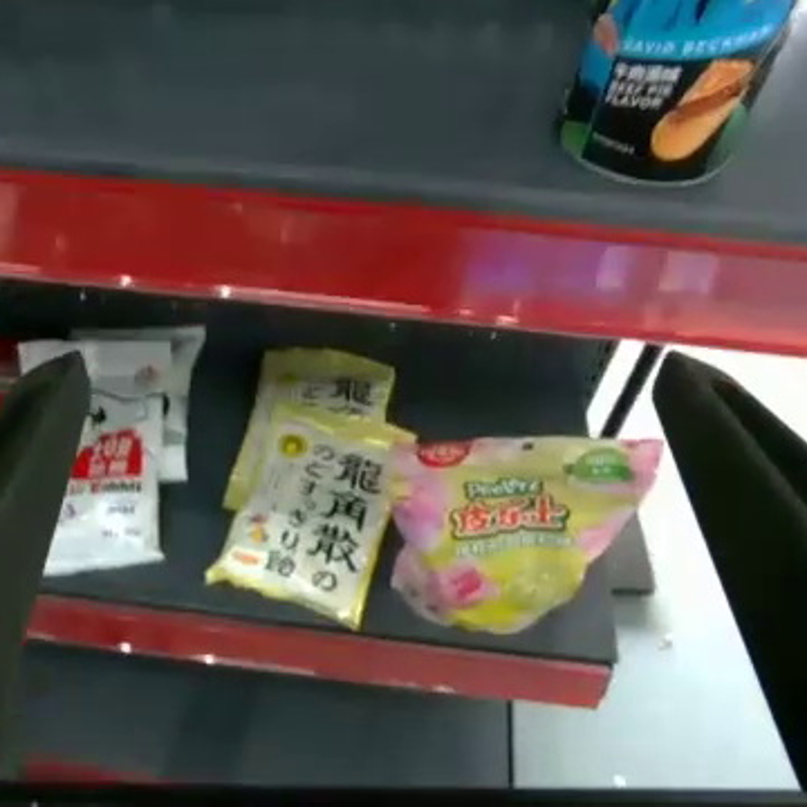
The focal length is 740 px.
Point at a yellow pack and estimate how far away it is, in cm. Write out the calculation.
Position in the image: (310, 518)
Endpoints: (252, 489), (383, 530)
Apparent span = √((383 - 252)² + (530 - 489)²) = 137 px
Actual span ≈ 11.8 cm
Depth = focal length · actual span / apparent span = 740 · 11.8 / 137 = 63.7 cm
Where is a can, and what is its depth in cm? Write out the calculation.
Position in the image: (680, 54)
Endpoints: (583, 50), (752, 103)
Apparent span = √((752 - 583)² + (103 - 50)²) = 177 px
Actual span ≈ 5.9 cm
Depth = focal length · actual span / apparent span = 740 · 5.9 / 177 = 24.7 cm
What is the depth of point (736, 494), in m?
0.101
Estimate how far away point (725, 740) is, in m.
1.017
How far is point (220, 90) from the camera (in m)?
0.305
